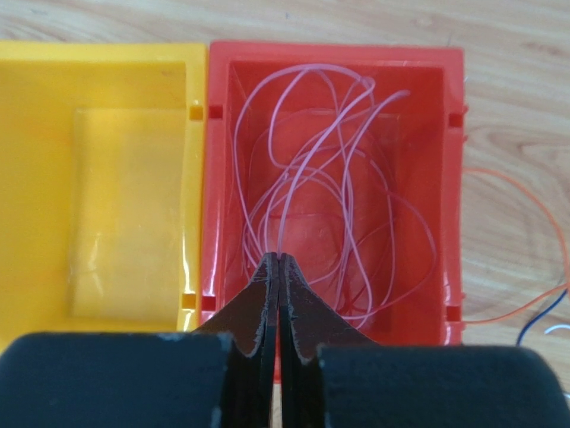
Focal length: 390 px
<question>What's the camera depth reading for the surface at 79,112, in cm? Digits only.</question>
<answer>26.0</answer>
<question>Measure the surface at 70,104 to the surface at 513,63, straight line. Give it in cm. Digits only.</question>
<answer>29.4</answer>
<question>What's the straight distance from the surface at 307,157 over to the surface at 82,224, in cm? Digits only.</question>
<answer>15.9</answer>
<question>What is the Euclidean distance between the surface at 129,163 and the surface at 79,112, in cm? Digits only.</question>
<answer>4.9</answer>
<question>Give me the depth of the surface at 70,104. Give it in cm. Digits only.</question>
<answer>24.9</answer>
